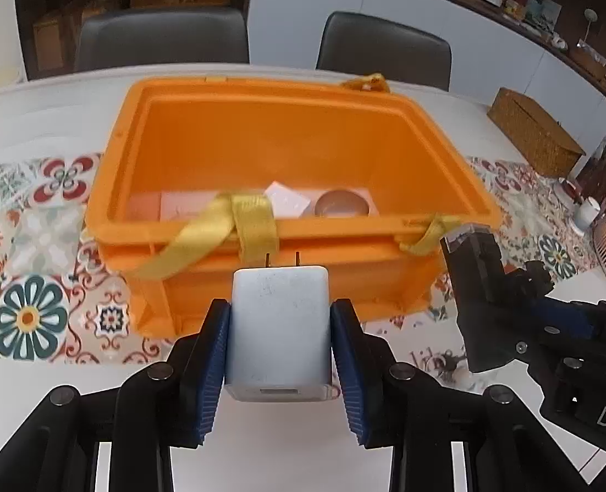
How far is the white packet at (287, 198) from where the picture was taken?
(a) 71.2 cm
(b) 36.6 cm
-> (b)
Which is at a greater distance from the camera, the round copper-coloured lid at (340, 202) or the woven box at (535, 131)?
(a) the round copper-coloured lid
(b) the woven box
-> (b)
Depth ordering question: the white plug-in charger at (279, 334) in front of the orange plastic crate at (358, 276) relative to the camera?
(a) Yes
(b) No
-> (a)
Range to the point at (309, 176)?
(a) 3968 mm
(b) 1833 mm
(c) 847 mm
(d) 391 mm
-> (d)
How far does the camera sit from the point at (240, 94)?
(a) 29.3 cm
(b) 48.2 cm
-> (a)
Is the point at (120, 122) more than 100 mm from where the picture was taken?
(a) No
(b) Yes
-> (b)
